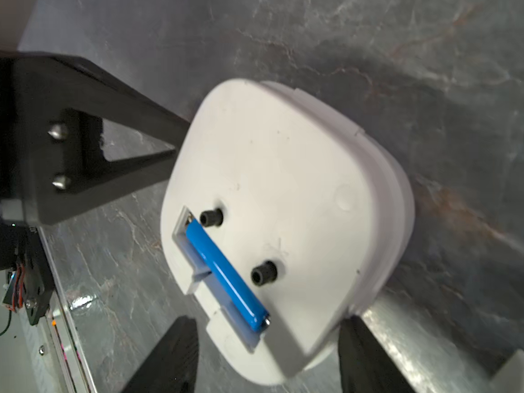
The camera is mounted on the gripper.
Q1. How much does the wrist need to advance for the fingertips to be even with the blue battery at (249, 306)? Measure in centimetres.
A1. 1.1

